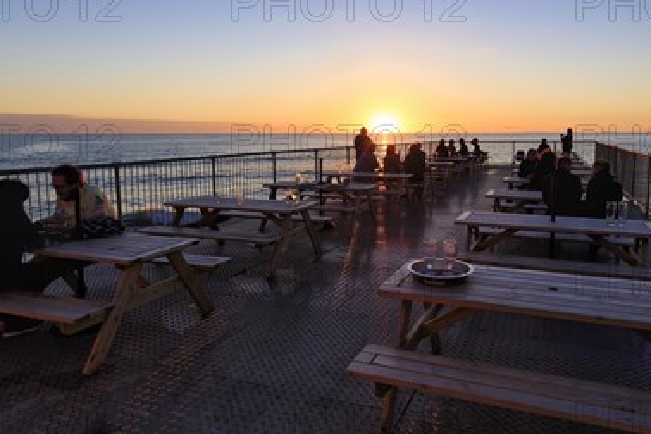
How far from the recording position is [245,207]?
6021 mm

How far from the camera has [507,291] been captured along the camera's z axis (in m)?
2.78

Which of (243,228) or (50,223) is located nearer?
(50,223)

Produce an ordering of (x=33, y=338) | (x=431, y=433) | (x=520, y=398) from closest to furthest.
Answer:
1. (x=520, y=398)
2. (x=431, y=433)
3. (x=33, y=338)

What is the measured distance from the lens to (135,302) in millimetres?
4043

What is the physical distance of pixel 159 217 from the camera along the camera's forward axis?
9.45m

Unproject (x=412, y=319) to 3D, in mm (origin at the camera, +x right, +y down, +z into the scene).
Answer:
(737, 853, 4255)

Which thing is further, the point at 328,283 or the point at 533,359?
the point at 328,283

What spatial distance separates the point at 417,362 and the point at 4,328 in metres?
3.23

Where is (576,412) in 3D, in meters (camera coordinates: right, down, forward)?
(1.03, 0.81, 2.03)

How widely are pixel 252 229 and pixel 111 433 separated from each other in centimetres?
541

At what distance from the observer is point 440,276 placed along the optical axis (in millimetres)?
2906

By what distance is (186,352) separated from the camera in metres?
3.87

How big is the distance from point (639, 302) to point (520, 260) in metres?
1.68

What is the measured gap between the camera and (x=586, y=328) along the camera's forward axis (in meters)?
3.92

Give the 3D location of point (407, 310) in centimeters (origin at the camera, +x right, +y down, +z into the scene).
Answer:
(54, 60, 329)

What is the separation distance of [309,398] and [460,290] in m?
1.09

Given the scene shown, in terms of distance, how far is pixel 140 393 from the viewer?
10.8 ft

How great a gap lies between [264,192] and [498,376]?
20.9 m

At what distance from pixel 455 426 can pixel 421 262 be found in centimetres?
96

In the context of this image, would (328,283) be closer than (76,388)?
No

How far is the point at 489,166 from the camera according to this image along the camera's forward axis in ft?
73.1

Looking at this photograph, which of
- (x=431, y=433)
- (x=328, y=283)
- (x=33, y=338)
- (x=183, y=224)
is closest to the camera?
(x=431, y=433)
